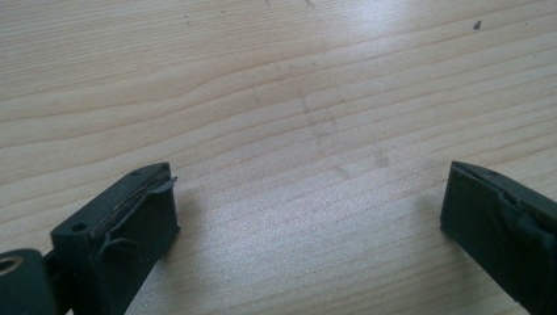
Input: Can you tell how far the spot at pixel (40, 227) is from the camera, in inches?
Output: 3.9 inches
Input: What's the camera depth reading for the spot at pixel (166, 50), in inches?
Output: 5.3 inches
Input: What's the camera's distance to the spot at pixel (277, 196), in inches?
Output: 4.2 inches
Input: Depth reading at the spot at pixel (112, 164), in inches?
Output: 4.3 inches
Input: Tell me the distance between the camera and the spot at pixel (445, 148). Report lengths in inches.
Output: 4.5 inches
